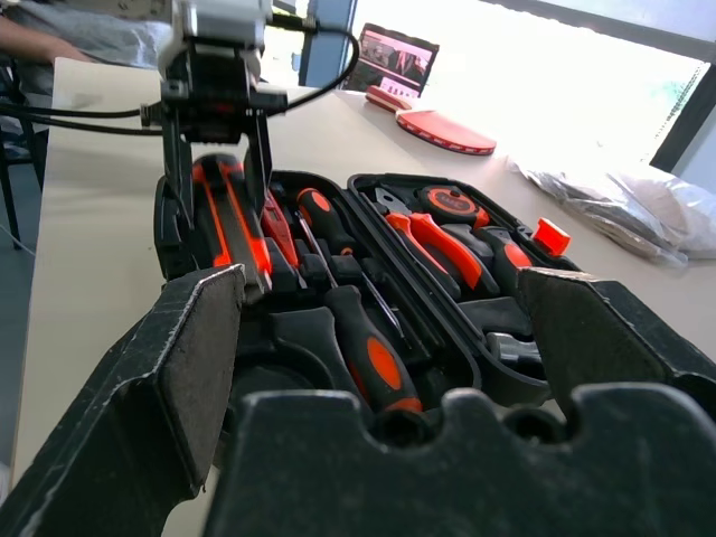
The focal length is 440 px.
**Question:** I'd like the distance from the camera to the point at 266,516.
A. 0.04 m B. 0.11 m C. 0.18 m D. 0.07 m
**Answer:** A. 0.04 m

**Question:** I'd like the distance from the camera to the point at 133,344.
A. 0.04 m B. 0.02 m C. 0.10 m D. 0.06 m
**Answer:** D. 0.06 m

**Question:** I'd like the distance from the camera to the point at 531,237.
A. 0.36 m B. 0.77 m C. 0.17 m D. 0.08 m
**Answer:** A. 0.36 m

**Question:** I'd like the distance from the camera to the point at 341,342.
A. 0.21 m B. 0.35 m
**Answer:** A. 0.21 m

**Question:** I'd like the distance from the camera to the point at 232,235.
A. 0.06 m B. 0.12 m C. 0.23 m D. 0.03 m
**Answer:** C. 0.23 m

